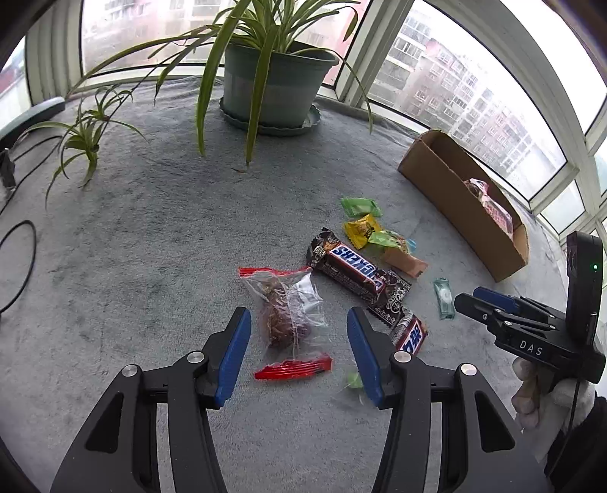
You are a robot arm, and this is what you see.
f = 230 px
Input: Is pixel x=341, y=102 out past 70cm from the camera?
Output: no
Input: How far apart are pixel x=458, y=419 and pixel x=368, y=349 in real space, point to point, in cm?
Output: 4.5
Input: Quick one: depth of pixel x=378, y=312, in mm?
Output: 188
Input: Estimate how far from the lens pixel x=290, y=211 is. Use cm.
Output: 21.9
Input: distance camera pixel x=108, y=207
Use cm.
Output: 16.6
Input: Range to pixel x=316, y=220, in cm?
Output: 22.2
